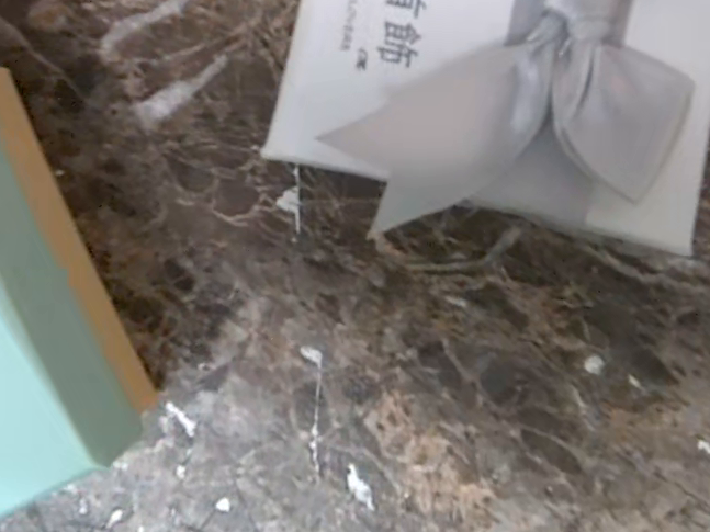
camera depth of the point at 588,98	0.11 m
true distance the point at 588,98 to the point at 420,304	0.06 m
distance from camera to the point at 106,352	0.15 m
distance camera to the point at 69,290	0.15 m
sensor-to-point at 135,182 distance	0.16 m
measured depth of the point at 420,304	0.16 m
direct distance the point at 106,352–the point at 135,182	0.04 m
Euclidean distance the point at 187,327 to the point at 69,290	0.03 m
